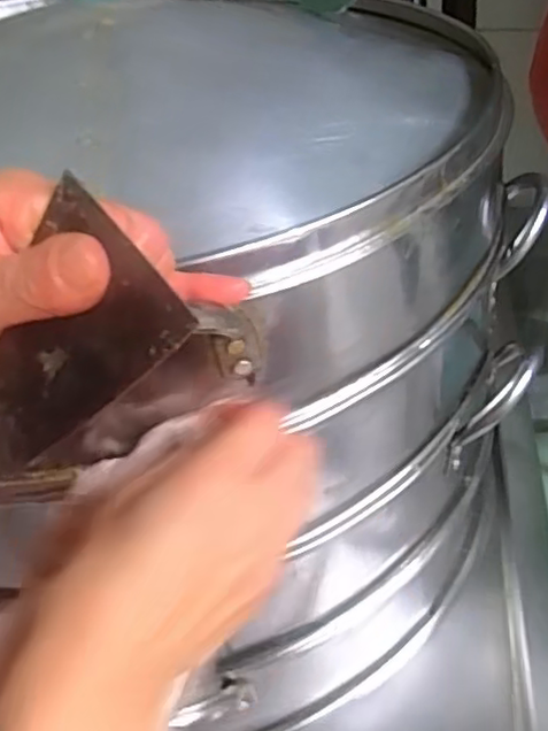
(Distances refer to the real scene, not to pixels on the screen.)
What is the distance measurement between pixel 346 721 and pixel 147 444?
1.209ft

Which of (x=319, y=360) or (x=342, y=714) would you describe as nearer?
(x=319, y=360)

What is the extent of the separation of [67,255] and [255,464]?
0.418ft

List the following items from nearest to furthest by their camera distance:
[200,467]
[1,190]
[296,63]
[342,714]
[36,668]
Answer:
[1,190] → [36,668] → [200,467] → [296,63] → [342,714]

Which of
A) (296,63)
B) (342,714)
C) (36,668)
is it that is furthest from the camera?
(342,714)

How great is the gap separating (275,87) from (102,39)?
0.113 m

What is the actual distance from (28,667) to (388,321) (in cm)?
21.5

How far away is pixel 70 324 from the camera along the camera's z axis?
238 mm

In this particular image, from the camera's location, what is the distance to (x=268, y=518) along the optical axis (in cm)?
31.1

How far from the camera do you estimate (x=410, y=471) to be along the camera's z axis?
46.6 centimetres

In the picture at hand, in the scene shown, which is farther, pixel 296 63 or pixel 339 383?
pixel 296 63

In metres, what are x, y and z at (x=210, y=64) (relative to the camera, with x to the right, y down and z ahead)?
(-0.039, -0.184, 0.440)

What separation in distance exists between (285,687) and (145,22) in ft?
1.519

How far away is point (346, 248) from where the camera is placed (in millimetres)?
341

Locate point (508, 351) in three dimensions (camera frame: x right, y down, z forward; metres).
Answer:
(0.177, -0.011, 0.545)

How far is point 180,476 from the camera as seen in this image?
0.307 m

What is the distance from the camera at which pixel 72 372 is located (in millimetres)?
242

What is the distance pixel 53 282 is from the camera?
223mm

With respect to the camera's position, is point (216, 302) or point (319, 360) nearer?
point (216, 302)

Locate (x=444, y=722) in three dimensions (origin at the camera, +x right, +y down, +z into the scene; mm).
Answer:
(129, 259, 582)

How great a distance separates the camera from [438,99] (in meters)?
0.444

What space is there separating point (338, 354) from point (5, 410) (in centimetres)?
17.1

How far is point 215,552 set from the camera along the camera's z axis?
300 millimetres
